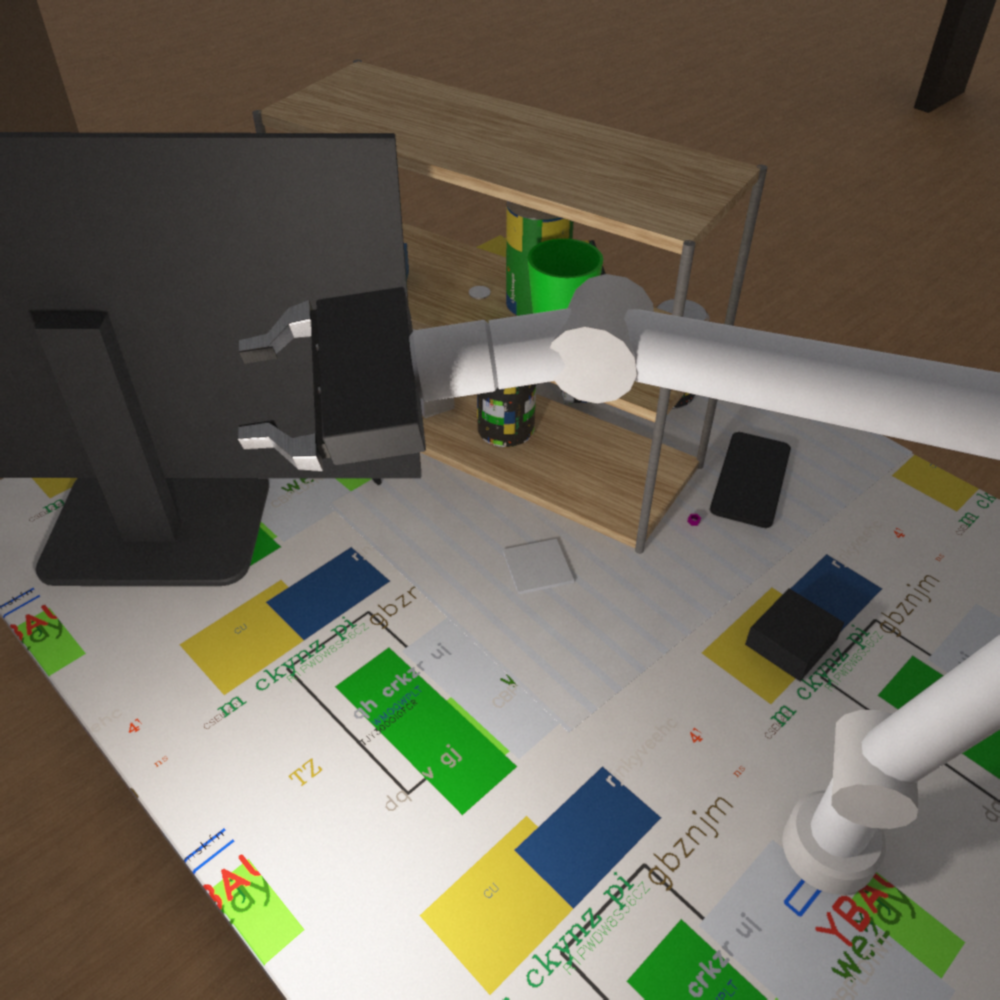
<question>The box at x=794, y=634 — depth, in centimeters?</question>
<answer>I'd say 88.8cm.</answer>
<question>The surface at x=799, y=728 — depth, in centimeters?</question>
<answer>I'd say 84.9cm.</answer>
<question>The monitor at x=163, y=325 — depth, in centimeters?</question>
<answer>I'd say 83.2cm.</answer>
